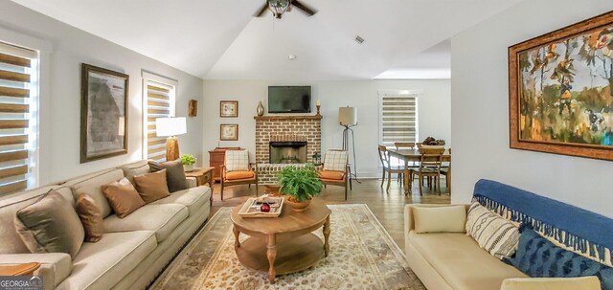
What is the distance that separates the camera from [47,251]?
174 cm

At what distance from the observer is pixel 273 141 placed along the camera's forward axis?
21.4 feet

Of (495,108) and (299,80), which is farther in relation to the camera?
(299,80)

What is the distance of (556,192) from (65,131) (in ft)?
13.7

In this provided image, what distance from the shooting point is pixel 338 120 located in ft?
21.9

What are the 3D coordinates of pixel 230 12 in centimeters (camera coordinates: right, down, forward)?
(-104, -180, 379)

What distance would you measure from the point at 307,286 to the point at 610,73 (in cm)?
244

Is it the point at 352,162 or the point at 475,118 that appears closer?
the point at 475,118

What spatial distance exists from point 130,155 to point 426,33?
4161 mm

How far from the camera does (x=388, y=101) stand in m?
6.84

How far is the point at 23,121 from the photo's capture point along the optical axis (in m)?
2.33

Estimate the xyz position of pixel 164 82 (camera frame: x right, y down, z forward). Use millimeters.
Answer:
(-2317, -1014, 4527)

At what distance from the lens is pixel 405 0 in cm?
299

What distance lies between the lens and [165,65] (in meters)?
4.59

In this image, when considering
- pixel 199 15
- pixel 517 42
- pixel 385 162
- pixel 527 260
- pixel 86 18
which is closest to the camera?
pixel 527 260

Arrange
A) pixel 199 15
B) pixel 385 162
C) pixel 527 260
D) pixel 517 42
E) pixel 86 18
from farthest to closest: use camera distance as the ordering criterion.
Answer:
pixel 385 162
pixel 199 15
pixel 86 18
pixel 517 42
pixel 527 260

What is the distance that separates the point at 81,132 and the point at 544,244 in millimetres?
3996

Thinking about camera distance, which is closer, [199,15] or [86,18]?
[86,18]

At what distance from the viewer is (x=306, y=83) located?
663cm

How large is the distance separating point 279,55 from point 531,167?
4.58 metres

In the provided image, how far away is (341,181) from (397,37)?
2.48m

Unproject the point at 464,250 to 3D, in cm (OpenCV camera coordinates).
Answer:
(116, 77, 204)

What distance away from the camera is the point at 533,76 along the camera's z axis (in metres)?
2.12
